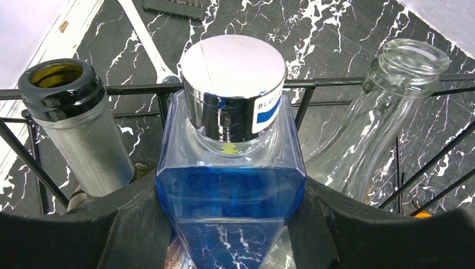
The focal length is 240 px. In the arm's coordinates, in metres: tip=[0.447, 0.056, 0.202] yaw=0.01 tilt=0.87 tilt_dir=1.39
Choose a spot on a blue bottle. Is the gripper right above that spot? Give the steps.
Blue bottle: pixel (230, 196)
Where the gripper would land: (229, 165)
Gap right in the image ~ -0.008 m
Gap up in the image ~ -0.007 m
Image right, in the arm's axes = (cos(yaw), sin(yaw)) = (cos(0.01), sin(0.01)) = (1.000, 0.010)
Image up, in the arm's axes = (-sin(yaw), cos(yaw)) = (-0.010, 1.000)
Move = gap right * image right + gap up * image up = -0.008 * (1.000, 0.010) + (-0.007) * (-0.010, 1.000) = (-0.008, -0.007) m
Target = tip + move = (0.447, 0.056) + (-0.008, -0.007) = (0.439, 0.049) m
Distance to move = sqrt((-0.008)**2 + (-0.007)**2) = 0.011 m
Lined up (within 0.02 m)? 0.011 < 0.02, so yes
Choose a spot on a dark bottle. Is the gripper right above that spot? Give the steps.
Dark bottle: pixel (84, 134)
Where the gripper would land: (229, 165)
Gap right in the image ~ -0.070 m
Gap up in the image ~ 0.020 m
Image right, in the arm's axes = (cos(yaw), sin(yaw)) = (cos(0.01), sin(0.01)) = (1.000, 0.010)
Image up, in the arm's axes = (-sin(yaw), cos(yaw)) = (-0.010, 1.000)
Move = gap right * image right + gap up * image up = -0.070 * (1.000, 0.010) + 0.020 * (-0.010, 1.000) = (-0.070, 0.019) m
Target = tip + move = (0.447, 0.056) + (-0.070, 0.019) = (0.377, 0.075) m
Distance to move = sqrt((-0.070)**2 + 0.019**2) = 0.073 m
Lined up (within 0.02 m)? 0.073 >= 0.02, so no
